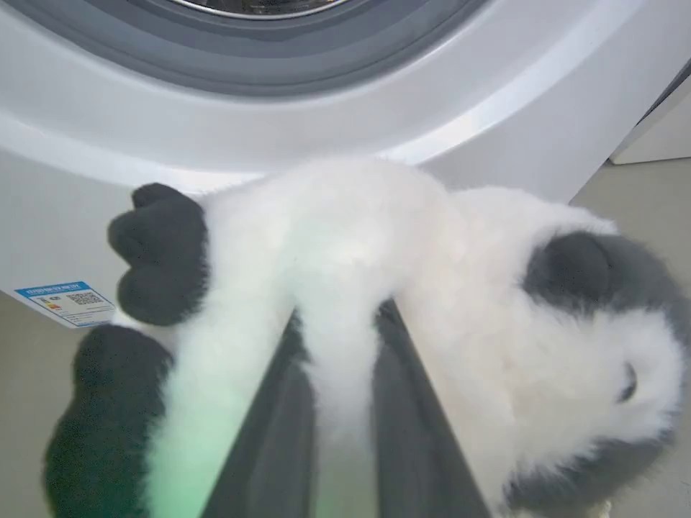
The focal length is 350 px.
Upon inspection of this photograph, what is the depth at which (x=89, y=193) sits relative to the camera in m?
0.26

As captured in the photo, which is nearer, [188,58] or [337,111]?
[188,58]

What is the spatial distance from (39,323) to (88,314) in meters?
0.14

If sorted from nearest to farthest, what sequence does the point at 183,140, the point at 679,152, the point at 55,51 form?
the point at 55,51
the point at 183,140
the point at 679,152

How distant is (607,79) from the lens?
0.827ft

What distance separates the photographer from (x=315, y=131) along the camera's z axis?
0.904ft

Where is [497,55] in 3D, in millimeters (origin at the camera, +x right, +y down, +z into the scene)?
(108, -145, 244)

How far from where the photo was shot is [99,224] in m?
0.29

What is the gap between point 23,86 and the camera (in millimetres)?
206

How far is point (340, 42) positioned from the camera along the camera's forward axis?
0.23 m

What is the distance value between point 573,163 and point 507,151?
8.6cm

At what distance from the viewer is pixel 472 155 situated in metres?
0.30

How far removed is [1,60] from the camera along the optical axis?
191 millimetres

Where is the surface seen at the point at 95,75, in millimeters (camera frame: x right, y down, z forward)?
(-152, -112, 209)

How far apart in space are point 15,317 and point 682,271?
3.326 feet

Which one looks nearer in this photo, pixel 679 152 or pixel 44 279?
pixel 44 279

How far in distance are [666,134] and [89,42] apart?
83.0 centimetres

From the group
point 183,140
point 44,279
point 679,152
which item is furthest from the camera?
point 679,152

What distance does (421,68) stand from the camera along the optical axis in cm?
24.4

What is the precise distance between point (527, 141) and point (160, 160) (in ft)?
0.98

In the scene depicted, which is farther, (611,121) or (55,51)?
(611,121)

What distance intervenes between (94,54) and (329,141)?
0.16 metres

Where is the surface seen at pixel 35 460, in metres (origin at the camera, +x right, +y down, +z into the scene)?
(-0.354, 0.230, 0.399)
